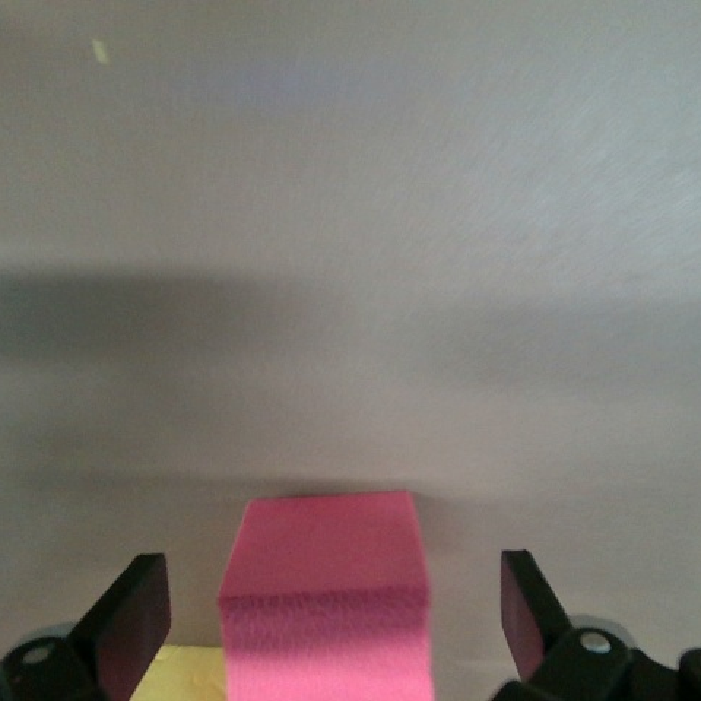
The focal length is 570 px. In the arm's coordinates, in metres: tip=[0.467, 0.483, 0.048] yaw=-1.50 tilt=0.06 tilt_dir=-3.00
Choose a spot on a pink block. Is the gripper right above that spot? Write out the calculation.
Pink block: pixel (323, 598)
Going straight down, the gripper lands at: (337, 558)
Offset right in the picture ~ -0.003 m
Offset up in the picture ~ -0.005 m
Picture right, in the arm's axes = (cos(yaw), sin(yaw)) = (cos(-1.50), sin(-1.50)) = (0.071, -0.997)
Picture up, in the arm's axes = (-sin(yaw), cos(yaw)) = (0.997, 0.071)
Move = offset right * picture right + offset up * picture up = -0.003 * (0.071, -0.997) + (-0.005) * (0.997, 0.071) = (-0.005, 0.003) m
Target = tip + move = (0.467, 0.483) + (-0.005, 0.003) = (0.462, 0.486) m
Distance to move = sqrt((-0.005)**2 + 0.003**2) = 0.006 m
Lined up (within 0.02 m)? 0.006 < 0.02, so yes
